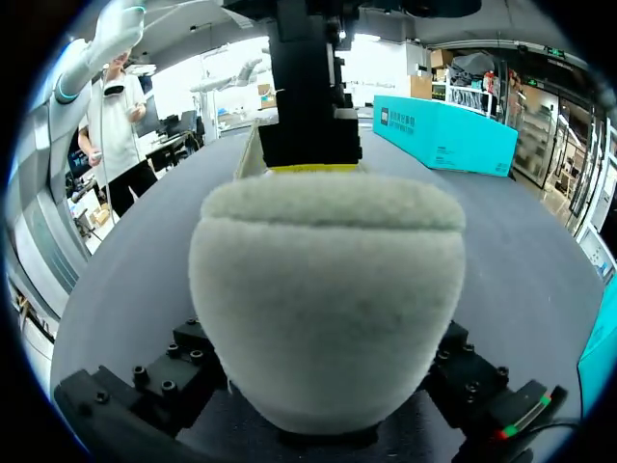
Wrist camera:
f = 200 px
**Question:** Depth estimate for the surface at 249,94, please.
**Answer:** 323.5 cm

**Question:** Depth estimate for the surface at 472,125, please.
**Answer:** 27.9 cm

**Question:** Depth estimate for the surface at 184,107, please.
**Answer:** 300.7 cm

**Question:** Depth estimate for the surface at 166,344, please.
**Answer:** 10.6 cm

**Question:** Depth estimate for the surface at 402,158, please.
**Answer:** 38.8 cm

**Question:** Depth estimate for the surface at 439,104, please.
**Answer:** 26.4 cm

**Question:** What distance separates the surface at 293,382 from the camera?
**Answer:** 4.3 cm

